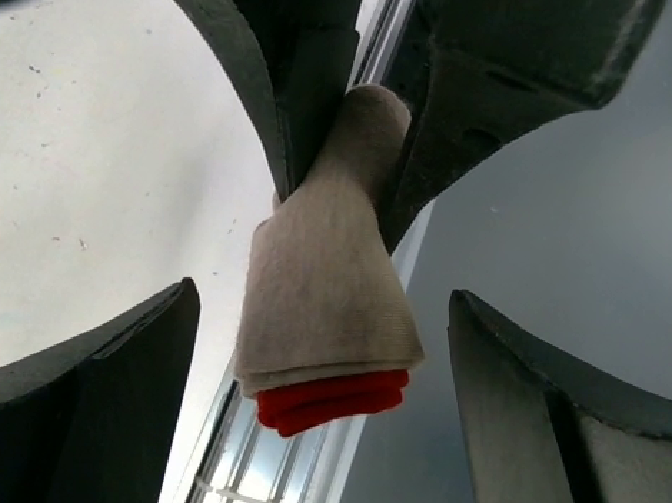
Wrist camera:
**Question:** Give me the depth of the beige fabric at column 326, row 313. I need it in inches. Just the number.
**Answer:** 5.0

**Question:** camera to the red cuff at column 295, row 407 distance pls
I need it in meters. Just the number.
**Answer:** 0.126

